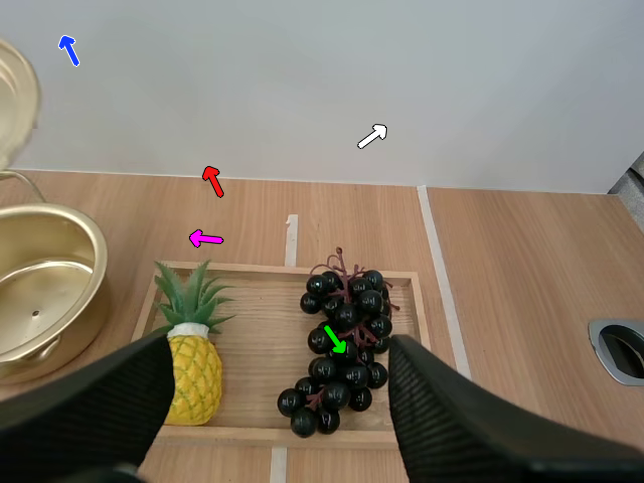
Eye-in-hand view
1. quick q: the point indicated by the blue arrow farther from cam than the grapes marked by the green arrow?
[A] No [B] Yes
[B]
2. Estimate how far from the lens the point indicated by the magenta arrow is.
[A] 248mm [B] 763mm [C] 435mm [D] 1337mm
[C]
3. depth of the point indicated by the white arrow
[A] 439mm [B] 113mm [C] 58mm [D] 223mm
[A]
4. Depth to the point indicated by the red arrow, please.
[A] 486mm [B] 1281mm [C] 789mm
[A]
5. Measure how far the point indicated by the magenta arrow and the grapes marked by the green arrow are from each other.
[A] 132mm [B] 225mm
[B]
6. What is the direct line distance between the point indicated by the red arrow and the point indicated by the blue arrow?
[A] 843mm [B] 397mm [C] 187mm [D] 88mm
[C]
